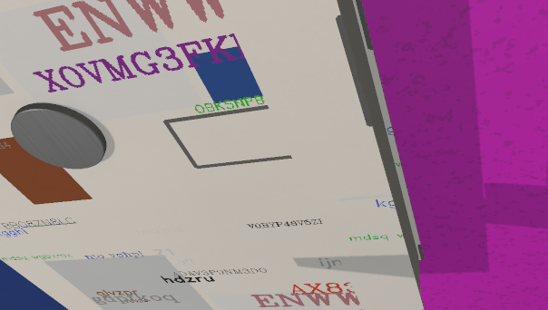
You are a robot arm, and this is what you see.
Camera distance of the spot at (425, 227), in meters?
0.174 metres

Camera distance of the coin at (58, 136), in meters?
0.116 metres

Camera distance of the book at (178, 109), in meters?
0.108 metres

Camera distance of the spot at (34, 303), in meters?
0.260 metres

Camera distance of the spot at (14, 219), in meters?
0.151 metres

